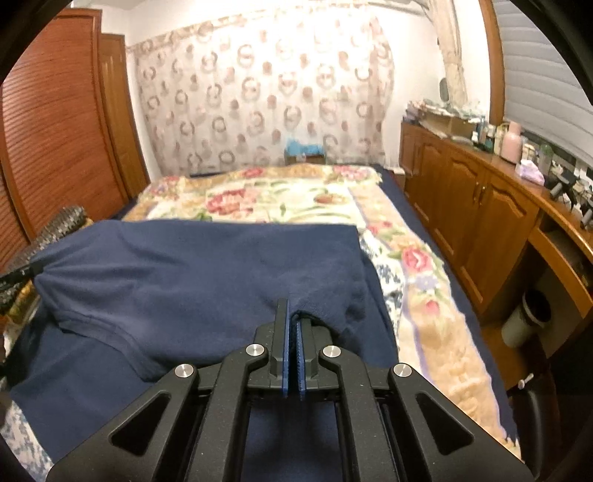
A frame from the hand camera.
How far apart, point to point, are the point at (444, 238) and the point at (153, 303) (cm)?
157
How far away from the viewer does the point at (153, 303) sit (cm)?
20
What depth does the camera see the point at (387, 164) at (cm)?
186
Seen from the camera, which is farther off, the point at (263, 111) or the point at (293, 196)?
point at (263, 111)
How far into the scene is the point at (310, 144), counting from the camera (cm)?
181
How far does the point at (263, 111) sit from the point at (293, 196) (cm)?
113
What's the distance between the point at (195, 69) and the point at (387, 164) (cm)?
192
